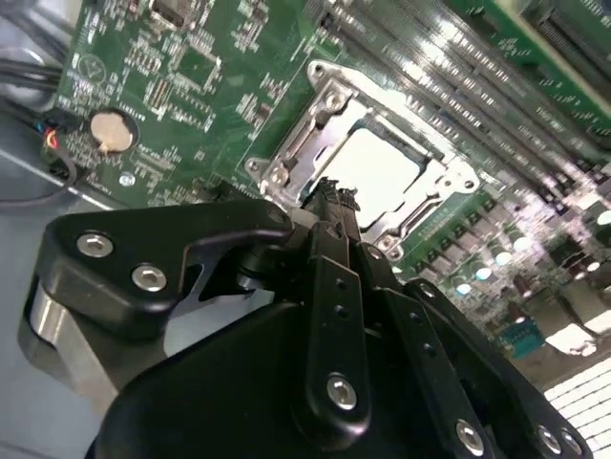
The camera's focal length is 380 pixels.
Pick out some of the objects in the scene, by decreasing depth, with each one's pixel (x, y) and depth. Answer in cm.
black cable: [20, 113], 19.8 cm
black cable: [46, 84], 18.5 cm
black cable: [53, 73], 18.3 cm
black cable: [40, 36], 17.8 cm
green motherboard: [174, 100], 17.7 cm
black cable: [50, 15], 17.3 cm

